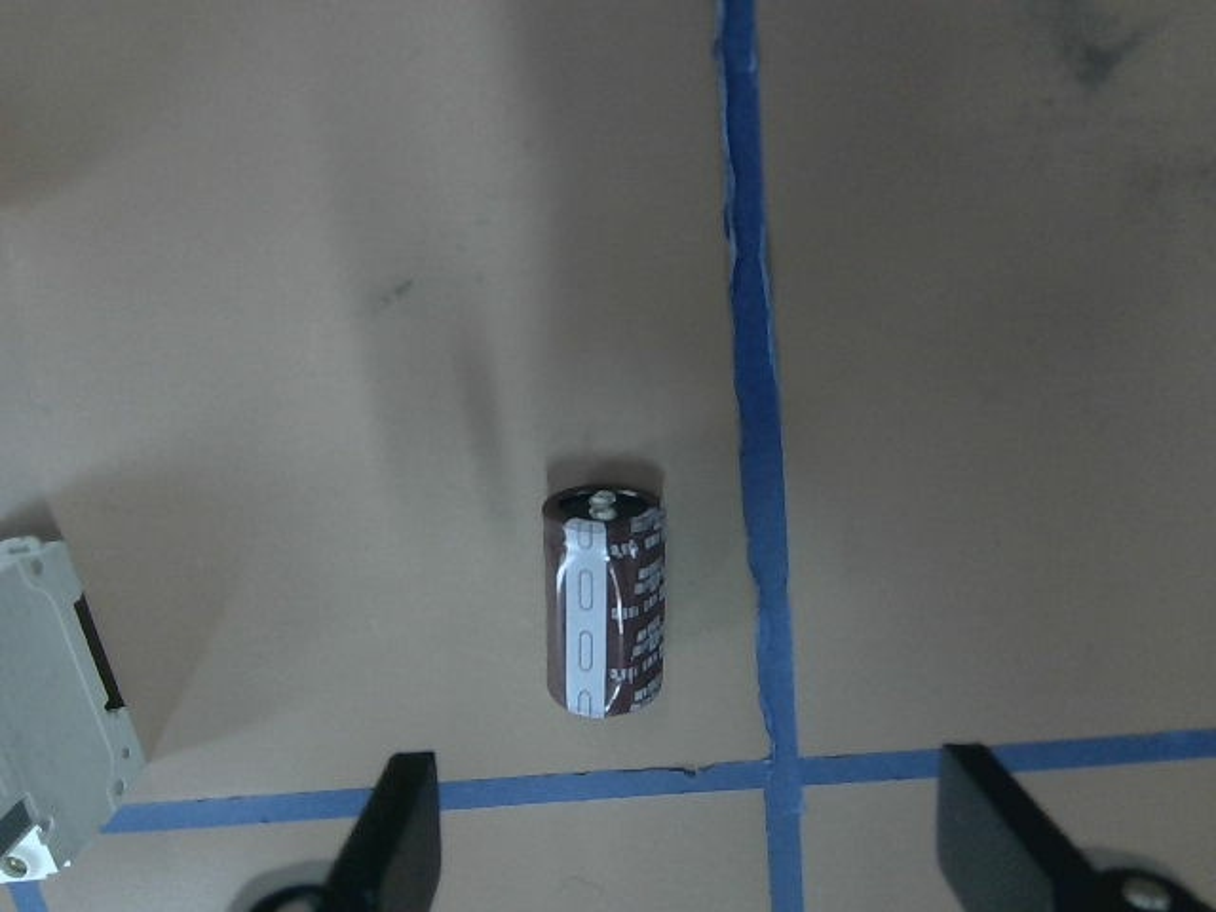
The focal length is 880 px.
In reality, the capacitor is 0.029 m wide.
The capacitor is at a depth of 0.206 m.
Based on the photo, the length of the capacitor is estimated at 0.056 m.
